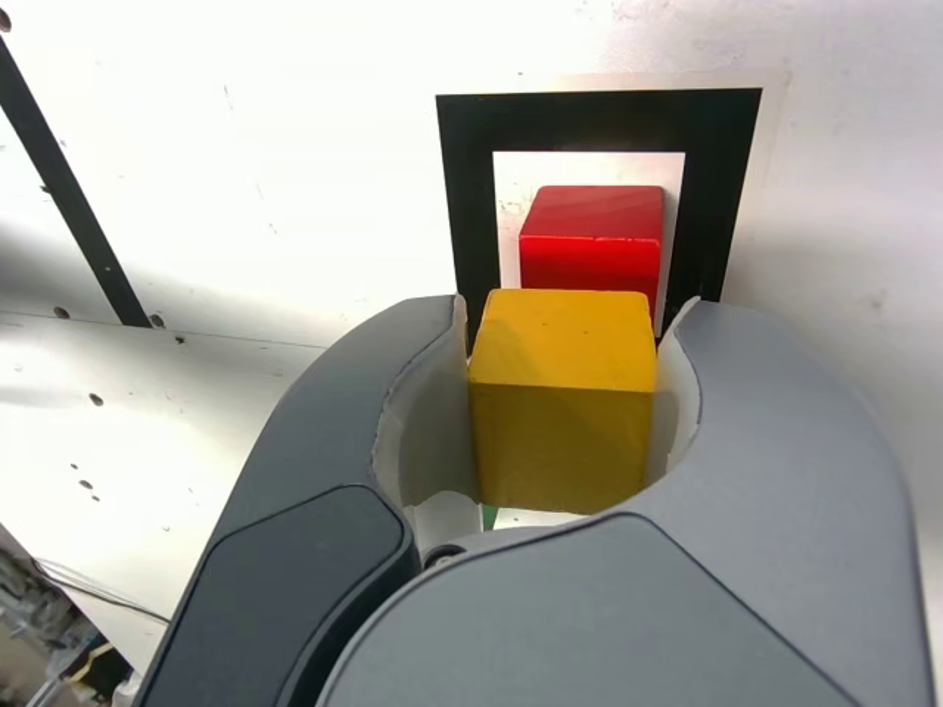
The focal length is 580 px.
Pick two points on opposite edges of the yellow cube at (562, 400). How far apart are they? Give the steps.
True span ≈ 5.3 cm
Edge pixels: (562, 289), (562, 511)
Span in the image = 511 − 289 = 222 px
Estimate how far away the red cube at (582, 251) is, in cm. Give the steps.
True span ≈ 3.9 cm
Edge pixels: (518, 248), (661, 255)
Span in the image = √((661 − 518)² + (255 − 248)²) = 143 px
Distance = focal length × true span ÷ span in the image = 580 × 3.9 ÷ 143 = 15.8 cm
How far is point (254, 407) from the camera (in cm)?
31.2
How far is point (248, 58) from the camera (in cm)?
19.5
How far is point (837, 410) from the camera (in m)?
0.07
